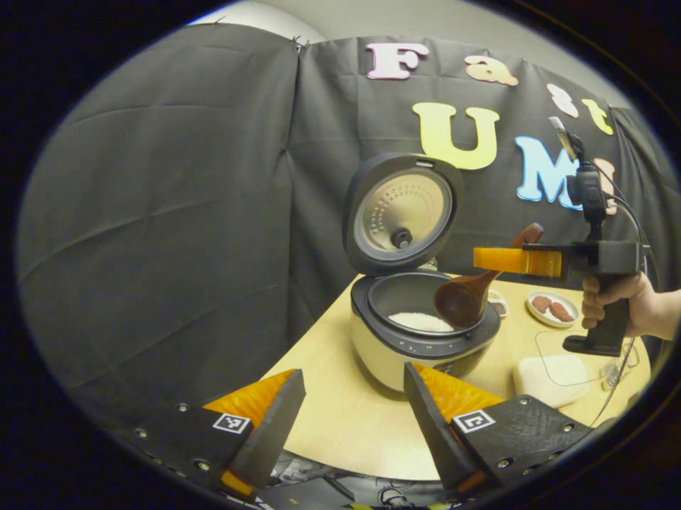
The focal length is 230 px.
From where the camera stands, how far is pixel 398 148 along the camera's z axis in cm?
78.7

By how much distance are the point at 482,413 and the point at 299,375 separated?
4.62 inches

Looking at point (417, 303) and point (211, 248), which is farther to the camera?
point (211, 248)

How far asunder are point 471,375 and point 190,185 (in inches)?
37.42

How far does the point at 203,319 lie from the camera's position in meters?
0.667

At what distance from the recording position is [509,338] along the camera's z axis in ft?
1.418

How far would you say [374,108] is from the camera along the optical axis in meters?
0.751

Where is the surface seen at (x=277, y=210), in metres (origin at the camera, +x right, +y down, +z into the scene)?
(-0.259, -0.208, 0.879)

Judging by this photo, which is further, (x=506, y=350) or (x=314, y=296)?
(x=314, y=296)

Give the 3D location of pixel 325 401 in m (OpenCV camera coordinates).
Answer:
(-0.030, 0.293, 0.320)

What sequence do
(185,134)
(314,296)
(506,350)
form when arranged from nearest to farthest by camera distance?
1. (506,350)
2. (185,134)
3. (314,296)

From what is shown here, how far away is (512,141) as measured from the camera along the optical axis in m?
0.607

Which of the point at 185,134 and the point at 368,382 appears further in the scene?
the point at 185,134

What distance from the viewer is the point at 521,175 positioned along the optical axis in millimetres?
643

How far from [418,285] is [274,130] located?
0.849 metres

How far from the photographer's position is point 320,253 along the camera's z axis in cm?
101.5

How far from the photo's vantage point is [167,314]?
21.82 inches

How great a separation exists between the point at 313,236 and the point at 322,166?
0.346 m

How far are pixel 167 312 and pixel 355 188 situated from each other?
2.300 feet

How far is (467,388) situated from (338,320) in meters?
0.494

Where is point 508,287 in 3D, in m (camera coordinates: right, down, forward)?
(0.645, 0.137, 0.688)

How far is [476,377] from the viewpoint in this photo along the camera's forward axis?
1.110 feet

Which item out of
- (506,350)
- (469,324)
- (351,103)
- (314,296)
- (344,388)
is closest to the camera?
(469,324)
